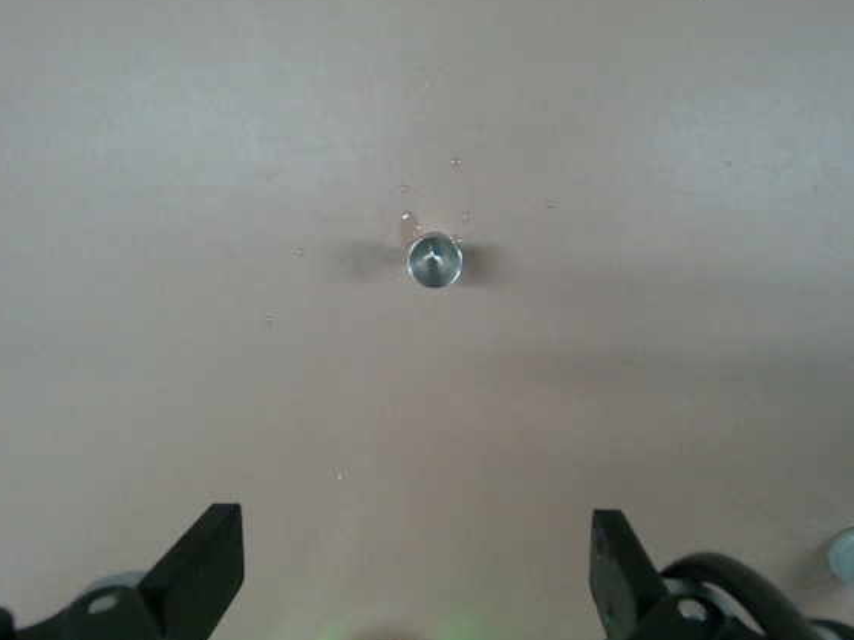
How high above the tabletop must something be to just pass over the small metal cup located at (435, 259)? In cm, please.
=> 11.4 cm
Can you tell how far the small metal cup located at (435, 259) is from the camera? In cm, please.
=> 53.3 cm
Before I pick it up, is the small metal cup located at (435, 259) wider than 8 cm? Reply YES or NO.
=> NO
